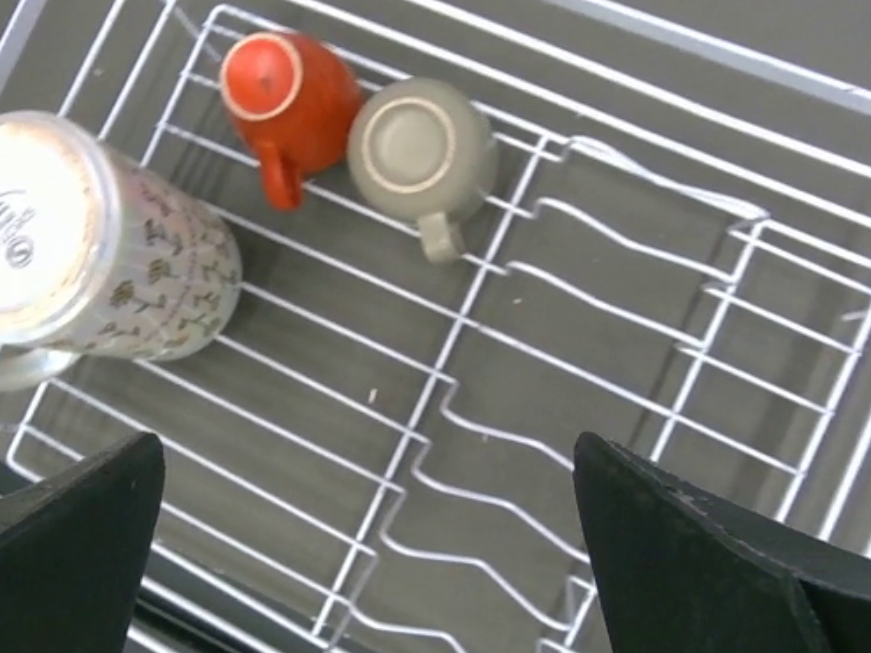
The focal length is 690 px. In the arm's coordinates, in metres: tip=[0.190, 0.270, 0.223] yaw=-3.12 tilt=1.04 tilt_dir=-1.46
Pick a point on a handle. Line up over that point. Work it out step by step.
Handle: at (281, 178)
Spot straight below the gripper: (427, 459)
Offset right in the image ~ -0.065 m
Offset up in the image ~ 0.130 m
Image right, in the arm's axes = (cos(yaw), sin(yaw)) = (cos(-3.12), sin(-3.12)) = (-1.000, -0.022)
Image up, in the arm's axes = (-sin(yaw), cos(yaw)) = (0.022, -1.000)
Move = offset right * image right + offset up * image up = -0.065 * (-1.000, -0.022) + 0.130 * (0.022, -1.000) = (0.068, -0.129) m
Goal = tip + move = (0.190, 0.270) + (0.068, -0.129) = (0.258, 0.141) m
Distance to move = sqrt(0.068**2 + (-0.129)**2) = 0.146 m
Lined up before moving (within 0.02 m)? 0.146 >= 0.02, so no
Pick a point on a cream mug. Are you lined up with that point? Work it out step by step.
Cream mug: at (58, 251)
Spot straight below the gripper: (427, 459)
Offset right in the image ~ -0.122 m
Offset up in the image ~ 0.070 m
Image right, in the arm's axes = (cos(yaw), sin(yaw)) = (cos(-3.12), sin(-3.12)) = (-1.000, -0.022)
Image up, in the arm's axes = (-sin(yaw), cos(yaw)) = (0.022, -1.000)
Move = offset right * image right + offset up * image up = -0.122 * (-1.000, -0.022) + 0.070 * (0.022, -1.000) = (0.124, -0.067) m
Goal = tip + move = (0.190, 0.270) + (0.124, -0.067) = (0.314, 0.203) m
Distance to move = sqrt(0.124**2 + (-0.067)**2) = 0.141 m
Lined up (within 0.02 m)? 0.141 >= 0.02, so no
